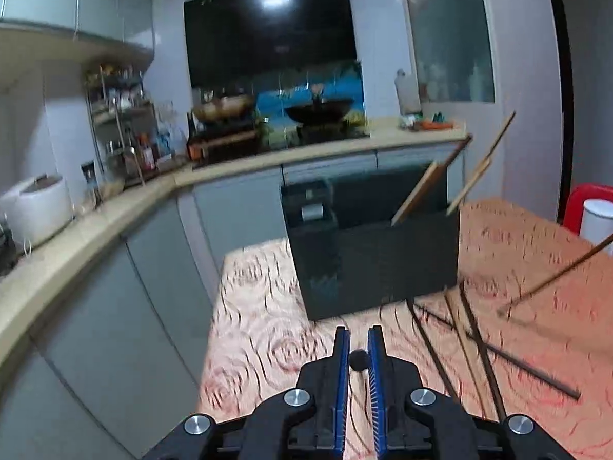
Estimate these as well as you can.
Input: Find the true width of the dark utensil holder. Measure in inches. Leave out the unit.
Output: 8.0
